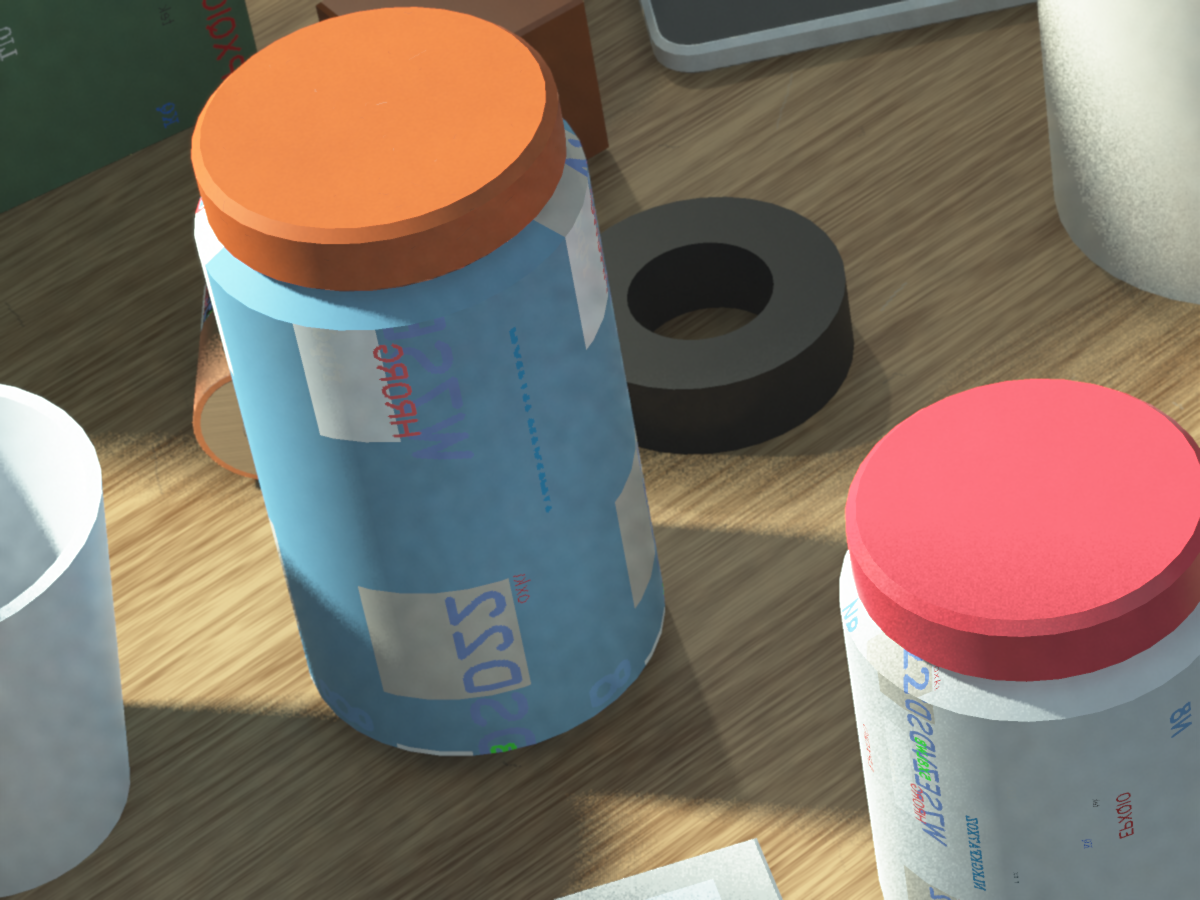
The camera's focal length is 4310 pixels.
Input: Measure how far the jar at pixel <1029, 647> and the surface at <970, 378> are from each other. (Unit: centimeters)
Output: ~20.0 centimeters
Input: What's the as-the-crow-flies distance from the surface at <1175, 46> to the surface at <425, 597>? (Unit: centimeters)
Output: ~19.8 centimeters
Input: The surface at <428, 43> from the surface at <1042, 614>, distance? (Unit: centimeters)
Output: ~16.8 centimeters
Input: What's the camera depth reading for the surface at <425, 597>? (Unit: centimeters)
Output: ~82.6 centimeters
